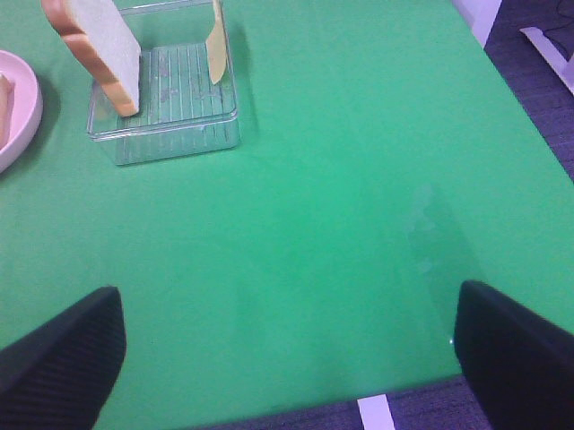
(1) How should the TCP move, along its own three axes, to reach the bread slice @ <91, 26>? Report lengths in millimeters. Return JSON. Use signs: + is right and down and forward.
Solution: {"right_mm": -163, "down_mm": -73, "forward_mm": 321}
